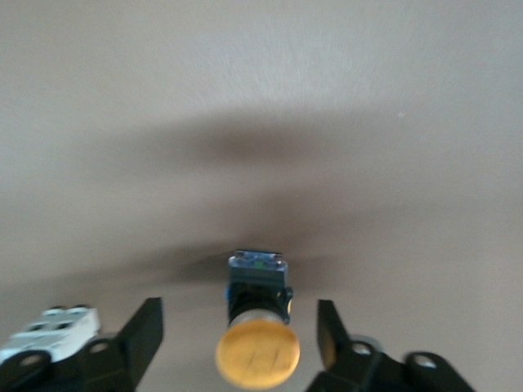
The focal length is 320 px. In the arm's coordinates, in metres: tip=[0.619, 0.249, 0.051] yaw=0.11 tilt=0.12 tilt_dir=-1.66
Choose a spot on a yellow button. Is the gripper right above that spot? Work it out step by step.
Yellow button: pixel (257, 347)
Where the gripper would land: (242, 312)
Gap right in the image ≈ 0.009 m
Gap up in the image ≈ 0.000 m
Image right, in the arm's axes = (cos(yaw), sin(yaw)) = (cos(0.11), sin(0.11)) = (0.994, 0.110)
Image up, in the arm's axes = (-sin(yaw), cos(yaw)) = (-0.110, 0.994)
Move = gap right × image right + gap up × image up = 0.009 × (0.994, 0.110) + 0.000 × (-0.110, 0.994) = (0.009, 0.001) m
New position = tip + move = (0.619, 0.249) + (0.009, 0.001) = (0.628, 0.250) m
Distance to move = √(0.009² + 0.001²) = 0.009 m
Lined up (within 0.02 m)? 0.009 < 0.02, so yes
